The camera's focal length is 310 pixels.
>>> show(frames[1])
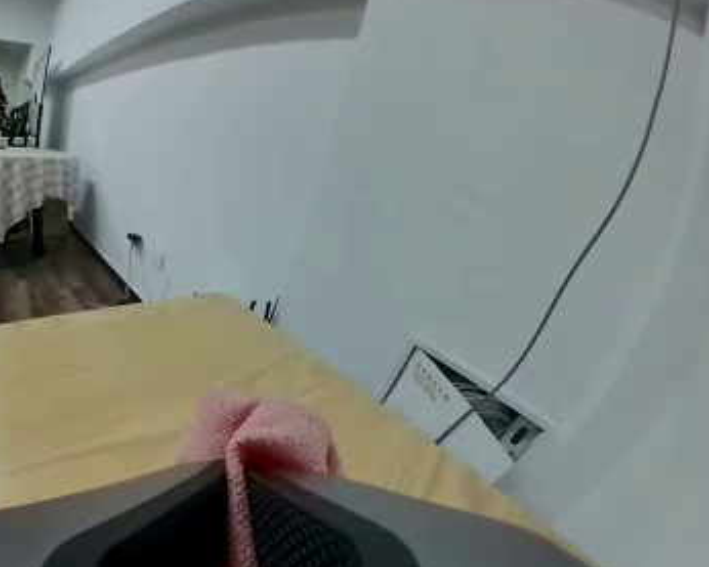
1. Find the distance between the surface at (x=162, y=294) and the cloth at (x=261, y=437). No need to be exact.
The real-world distance between the surface at (x=162, y=294) and the cloth at (x=261, y=437) is approximately 147 cm.
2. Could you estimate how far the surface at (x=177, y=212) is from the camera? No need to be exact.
The z-distance from the camera to the surface at (x=177, y=212) is 116 cm.
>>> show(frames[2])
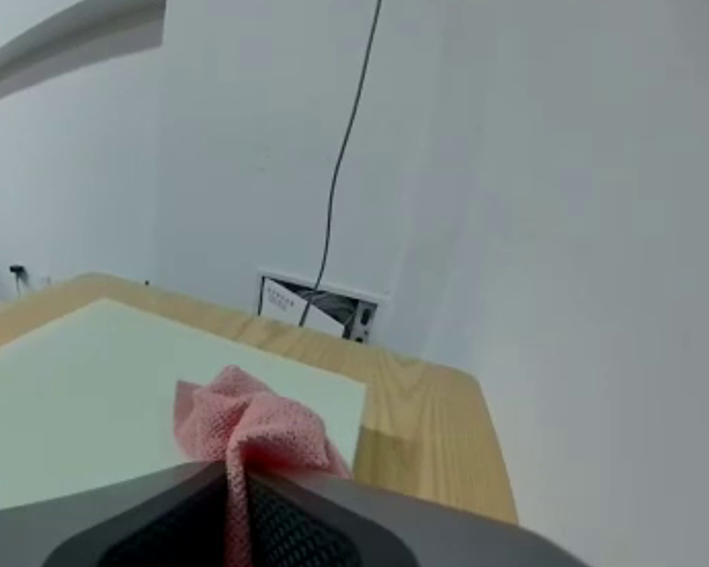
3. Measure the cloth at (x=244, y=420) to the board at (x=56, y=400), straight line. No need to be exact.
The board at (x=56, y=400) lies at a distance from the cloth at (x=244, y=420) of about 12 cm.
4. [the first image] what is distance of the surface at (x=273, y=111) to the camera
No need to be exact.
The depth at the surface at (x=273, y=111) is 89 cm.
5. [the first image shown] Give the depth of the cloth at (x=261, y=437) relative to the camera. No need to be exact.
The cloth at (x=261, y=437) sits 10 cm from the camera.
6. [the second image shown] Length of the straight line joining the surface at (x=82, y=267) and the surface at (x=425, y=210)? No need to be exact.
The surface at (x=82, y=267) and the surface at (x=425, y=210) sit about 127 cm from each other.
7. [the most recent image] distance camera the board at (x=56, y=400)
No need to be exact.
The z-distance from the camera to the board at (x=56, y=400) is 11 cm.
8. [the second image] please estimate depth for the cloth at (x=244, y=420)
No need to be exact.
Measured from the camera, the cloth at (x=244, y=420) is 10 cm away.
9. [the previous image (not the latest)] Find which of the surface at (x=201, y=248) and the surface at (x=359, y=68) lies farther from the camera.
Comparing how far the surface at (x=201, y=248) and the surface at (x=359, y=68) are from the camera, the farther is the surface at (x=201, y=248).
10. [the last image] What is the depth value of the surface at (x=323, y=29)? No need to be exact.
In camera coordinates, the surface at (x=323, y=29) has a depth of 59 cm.
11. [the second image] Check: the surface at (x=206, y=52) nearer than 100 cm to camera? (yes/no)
Yes.
